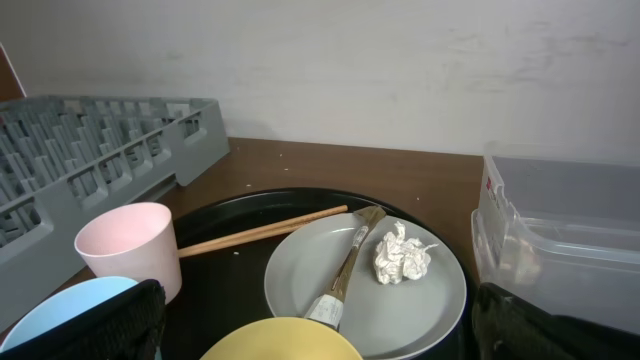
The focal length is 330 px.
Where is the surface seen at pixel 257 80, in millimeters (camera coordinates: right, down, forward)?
(-119, -196, 645)

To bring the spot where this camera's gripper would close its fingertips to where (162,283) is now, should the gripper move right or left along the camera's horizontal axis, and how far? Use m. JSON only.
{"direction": "left", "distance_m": 0.140}

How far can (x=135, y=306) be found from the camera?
0.080 meters

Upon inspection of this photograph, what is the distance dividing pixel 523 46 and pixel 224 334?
55.9 centimetres

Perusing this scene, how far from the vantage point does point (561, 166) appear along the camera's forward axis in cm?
34.7

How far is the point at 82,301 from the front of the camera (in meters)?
0.224

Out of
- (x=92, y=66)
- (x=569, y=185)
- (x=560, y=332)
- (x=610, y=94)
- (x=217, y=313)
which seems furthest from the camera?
(x=92, y=66)

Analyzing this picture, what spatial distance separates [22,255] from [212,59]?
0.471 meters

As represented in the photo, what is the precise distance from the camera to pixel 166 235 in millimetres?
287

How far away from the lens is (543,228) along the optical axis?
38.0 centimetres

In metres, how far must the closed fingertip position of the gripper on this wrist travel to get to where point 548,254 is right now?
0.192

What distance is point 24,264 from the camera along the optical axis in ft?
1.021

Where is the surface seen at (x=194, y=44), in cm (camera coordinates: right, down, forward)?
(-24.7, -27.0, 64.9)

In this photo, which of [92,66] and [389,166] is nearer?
[389,166]

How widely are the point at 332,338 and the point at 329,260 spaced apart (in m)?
0.132

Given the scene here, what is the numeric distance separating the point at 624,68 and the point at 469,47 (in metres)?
0.214

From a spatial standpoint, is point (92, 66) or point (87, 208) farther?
point (92, 66)

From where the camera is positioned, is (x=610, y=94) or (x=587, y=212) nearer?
(x=587, y=212)

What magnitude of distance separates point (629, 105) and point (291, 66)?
0.543m

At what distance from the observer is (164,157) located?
0.485 meters

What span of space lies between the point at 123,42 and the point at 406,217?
69.9cm

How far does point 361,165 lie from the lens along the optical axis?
567 mm

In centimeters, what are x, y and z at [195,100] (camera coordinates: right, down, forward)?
(-23.9, -15.4, 63.7)

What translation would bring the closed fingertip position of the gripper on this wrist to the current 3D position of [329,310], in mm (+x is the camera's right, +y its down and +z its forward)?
(11, 76, 179)

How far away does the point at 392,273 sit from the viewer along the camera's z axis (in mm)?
323

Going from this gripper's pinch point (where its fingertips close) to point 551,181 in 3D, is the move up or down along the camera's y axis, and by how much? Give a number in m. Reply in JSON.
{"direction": "up", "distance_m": 0.032}

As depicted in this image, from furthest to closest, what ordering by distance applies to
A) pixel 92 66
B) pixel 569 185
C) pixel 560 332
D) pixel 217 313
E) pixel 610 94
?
pixel 92 66 > pixel 610 94 > pixel 569 185 > pixel 217 313 > pixel 560 332
